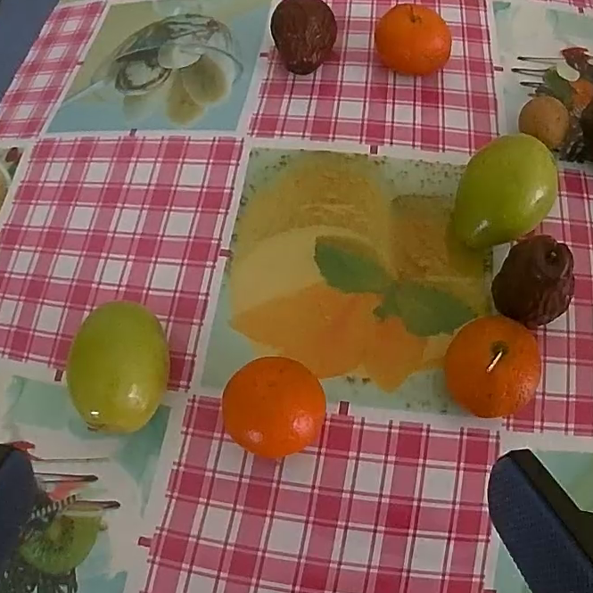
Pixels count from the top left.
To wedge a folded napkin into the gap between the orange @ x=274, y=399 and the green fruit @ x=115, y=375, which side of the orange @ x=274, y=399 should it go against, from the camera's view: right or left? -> Left.
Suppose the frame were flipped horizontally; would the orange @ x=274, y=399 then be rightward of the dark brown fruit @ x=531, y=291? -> Yes.
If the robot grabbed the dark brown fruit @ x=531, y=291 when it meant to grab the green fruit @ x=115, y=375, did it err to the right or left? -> Right.
